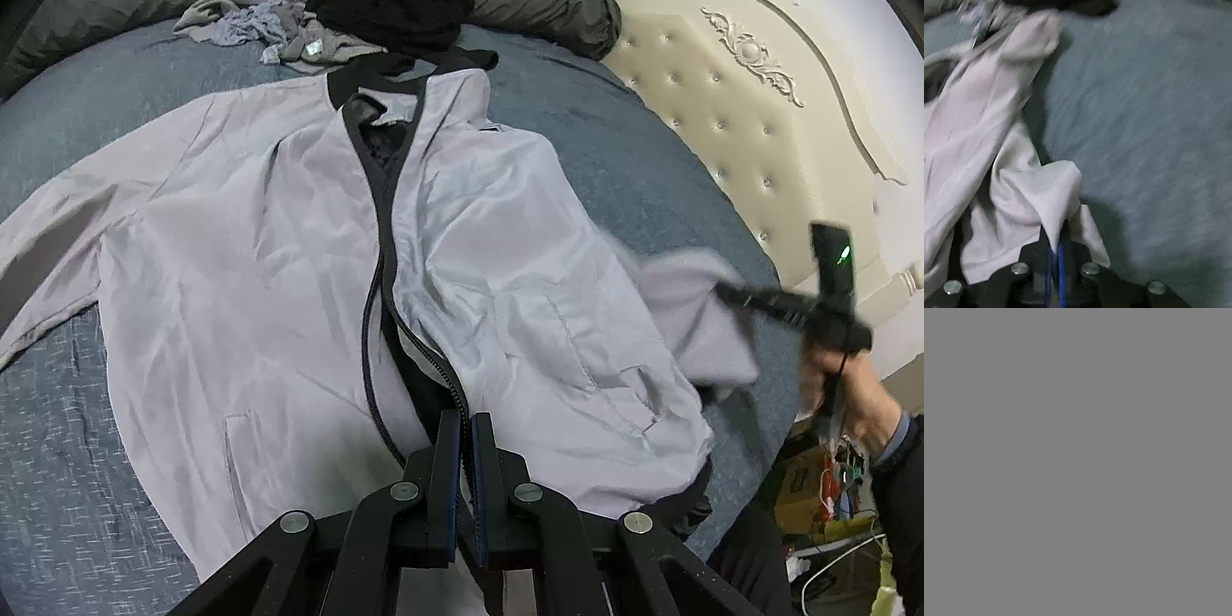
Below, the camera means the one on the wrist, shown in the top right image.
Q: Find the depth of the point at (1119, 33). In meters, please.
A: 0.397
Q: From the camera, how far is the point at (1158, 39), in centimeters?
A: 37.3
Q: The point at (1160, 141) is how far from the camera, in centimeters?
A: 24.9
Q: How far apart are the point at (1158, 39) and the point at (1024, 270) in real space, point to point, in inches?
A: 17.8
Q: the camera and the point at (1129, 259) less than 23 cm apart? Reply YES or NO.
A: YES.
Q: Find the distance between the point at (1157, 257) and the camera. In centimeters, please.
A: 17.6
